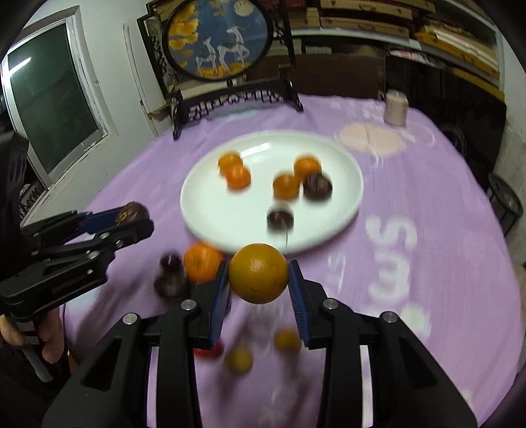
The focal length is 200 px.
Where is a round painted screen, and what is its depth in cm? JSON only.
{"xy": [217, 43], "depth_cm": 40.3}
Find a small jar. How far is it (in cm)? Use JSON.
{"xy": [396, 107], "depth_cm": 37.0}
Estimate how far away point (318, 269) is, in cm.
20.7
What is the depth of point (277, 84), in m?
0.526
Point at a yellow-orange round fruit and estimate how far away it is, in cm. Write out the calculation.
Position in the image: (258, 273)
Edges: (259, 243), (259, 304)
Apparent size = 304 - 243 = 61 px
Physical size: about 3.5 cm
Distance from the camera = focal length * physical size / apparent size = 200 * 3.5 / 61 = 11.5 cm
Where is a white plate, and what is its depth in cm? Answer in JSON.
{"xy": [352, 197], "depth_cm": 23.3}
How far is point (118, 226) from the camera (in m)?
0.129
